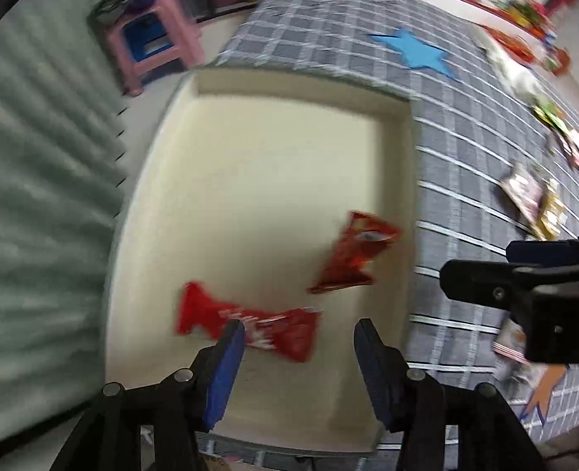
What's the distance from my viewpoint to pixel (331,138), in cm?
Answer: It's 20.9 centimetres away.
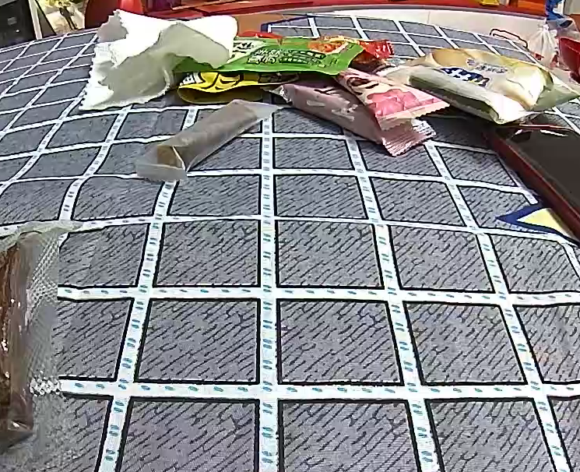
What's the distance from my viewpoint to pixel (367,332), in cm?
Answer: It's 14.3 centimetres away.
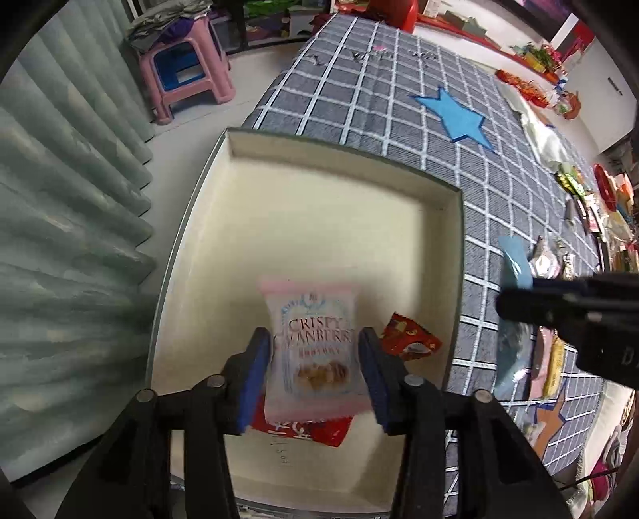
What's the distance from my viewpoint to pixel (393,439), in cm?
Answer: It's 15.8 centimetres away.
